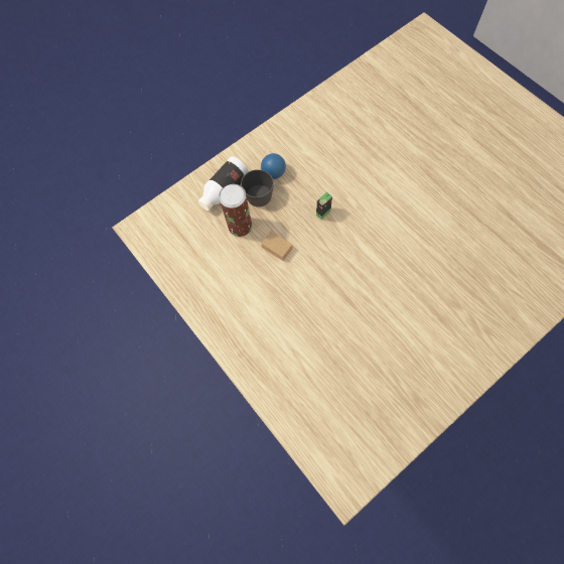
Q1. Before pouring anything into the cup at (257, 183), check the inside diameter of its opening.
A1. 6.7 cm

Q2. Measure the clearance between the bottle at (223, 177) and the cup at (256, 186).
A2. 1.0 cm

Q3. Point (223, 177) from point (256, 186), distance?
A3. 8.6 cm

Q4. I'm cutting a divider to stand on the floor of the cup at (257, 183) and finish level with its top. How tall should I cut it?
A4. 4.9 cm

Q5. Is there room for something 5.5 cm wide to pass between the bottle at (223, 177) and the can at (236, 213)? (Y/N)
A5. N

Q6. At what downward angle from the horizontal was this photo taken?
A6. 69°

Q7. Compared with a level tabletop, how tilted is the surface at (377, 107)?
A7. 0°

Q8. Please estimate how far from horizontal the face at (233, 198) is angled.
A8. 1°

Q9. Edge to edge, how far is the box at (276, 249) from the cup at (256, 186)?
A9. 7.1 cm

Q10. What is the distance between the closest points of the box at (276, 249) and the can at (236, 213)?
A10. 4.3 cm

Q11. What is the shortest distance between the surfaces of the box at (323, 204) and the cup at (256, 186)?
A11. 10.2 cm

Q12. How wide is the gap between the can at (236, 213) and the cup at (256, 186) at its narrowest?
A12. 2.5 cm

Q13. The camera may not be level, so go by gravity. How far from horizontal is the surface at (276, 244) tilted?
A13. 1°

